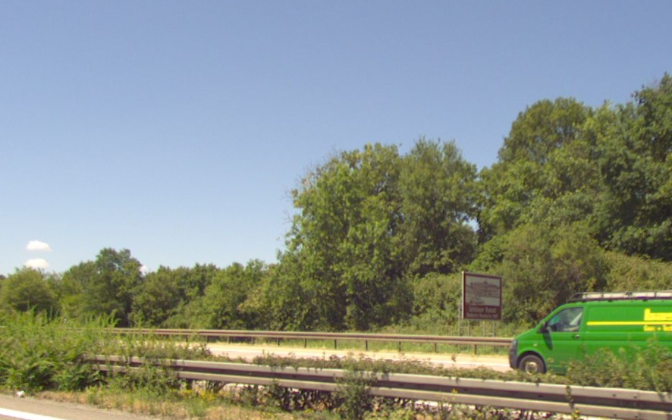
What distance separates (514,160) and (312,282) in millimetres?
14794

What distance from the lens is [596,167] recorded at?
136 ft

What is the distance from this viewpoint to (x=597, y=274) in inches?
1321

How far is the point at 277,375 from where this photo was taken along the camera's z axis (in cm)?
1097

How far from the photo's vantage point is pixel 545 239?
1308 inches

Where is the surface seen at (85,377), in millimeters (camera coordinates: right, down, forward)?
(-4844, 3150, 14610)

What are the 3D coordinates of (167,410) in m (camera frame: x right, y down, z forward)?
(-2.61, 3.01, 11.56)

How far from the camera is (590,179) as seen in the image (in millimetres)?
41119

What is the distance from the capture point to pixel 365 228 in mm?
45590

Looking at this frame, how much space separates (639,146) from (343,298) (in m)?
18.4

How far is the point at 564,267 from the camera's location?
3466 cm

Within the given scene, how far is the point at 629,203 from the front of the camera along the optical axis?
1412 inches

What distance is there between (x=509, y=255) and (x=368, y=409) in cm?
3327

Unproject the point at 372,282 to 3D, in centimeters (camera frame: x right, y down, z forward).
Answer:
(204, 393, 4206)

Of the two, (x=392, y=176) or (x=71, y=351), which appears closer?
(x=71, y=351)

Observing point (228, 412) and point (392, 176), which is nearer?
point (228, 412)

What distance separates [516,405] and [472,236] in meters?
44.2

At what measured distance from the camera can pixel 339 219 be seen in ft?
150

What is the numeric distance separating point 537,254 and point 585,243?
2141mm

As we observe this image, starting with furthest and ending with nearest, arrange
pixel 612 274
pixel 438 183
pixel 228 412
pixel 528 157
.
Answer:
1. pixel 438 183
2. pixel 528 157
3. pixel 612 274
4. pixel 228 412

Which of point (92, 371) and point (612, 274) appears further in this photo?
point (612, 274)

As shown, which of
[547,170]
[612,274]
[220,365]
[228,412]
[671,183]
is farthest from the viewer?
[547,170]

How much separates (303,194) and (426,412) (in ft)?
153
